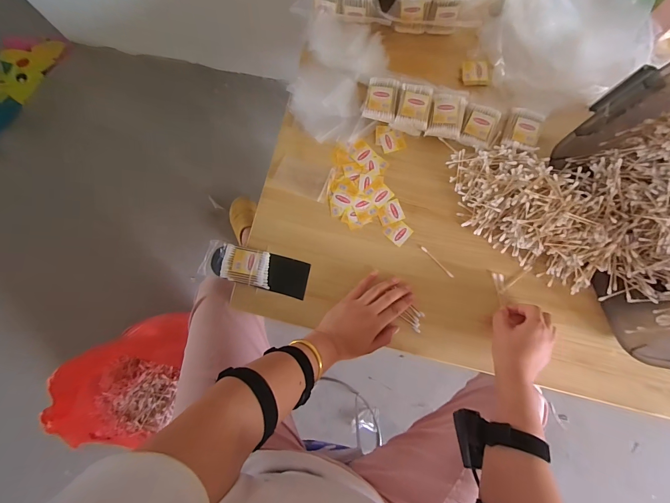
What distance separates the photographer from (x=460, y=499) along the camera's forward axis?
1.478 feet

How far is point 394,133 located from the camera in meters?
0.58

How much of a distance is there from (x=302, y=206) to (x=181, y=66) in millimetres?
852

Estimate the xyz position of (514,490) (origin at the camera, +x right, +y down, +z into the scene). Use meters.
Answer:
(0.195, 0.260, 0.348)

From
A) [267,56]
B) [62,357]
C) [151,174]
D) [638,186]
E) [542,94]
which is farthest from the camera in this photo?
[267,56]

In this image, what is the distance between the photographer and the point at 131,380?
0.83 m

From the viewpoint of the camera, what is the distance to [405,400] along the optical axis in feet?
3.22

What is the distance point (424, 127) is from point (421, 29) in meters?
0.21

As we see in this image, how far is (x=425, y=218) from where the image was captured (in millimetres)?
554

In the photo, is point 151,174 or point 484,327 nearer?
point 484,327

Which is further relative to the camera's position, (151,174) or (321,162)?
(151,174)

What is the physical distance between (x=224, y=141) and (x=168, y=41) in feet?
1.50

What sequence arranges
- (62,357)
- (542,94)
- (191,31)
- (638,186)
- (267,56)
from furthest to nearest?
(267,56) → (191,31) → (62,357) → (542,94) → (638,186)

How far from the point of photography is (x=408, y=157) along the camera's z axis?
574 mm

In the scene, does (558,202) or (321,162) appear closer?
(558,202)

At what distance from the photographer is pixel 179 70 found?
41.61 inches

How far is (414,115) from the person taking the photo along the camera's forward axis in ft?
1.79

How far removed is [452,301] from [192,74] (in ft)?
3.65

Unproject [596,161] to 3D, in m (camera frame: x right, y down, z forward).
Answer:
(0.430, -0.148, 0.524)

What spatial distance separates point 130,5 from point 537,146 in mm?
1475

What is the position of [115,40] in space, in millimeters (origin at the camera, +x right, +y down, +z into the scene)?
(-850, -814, 1234)

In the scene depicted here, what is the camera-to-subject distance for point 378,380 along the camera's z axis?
1.00m

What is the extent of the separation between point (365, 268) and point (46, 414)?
2.371 feet
